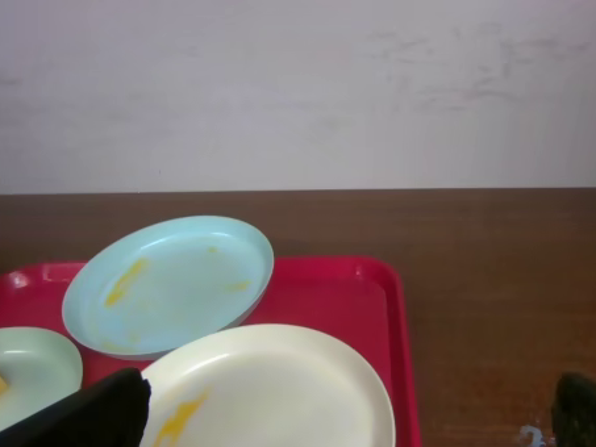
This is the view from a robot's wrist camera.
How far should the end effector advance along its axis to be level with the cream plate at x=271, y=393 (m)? Approx. 0.154 m
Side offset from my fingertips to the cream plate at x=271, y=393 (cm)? 5.4 cm left
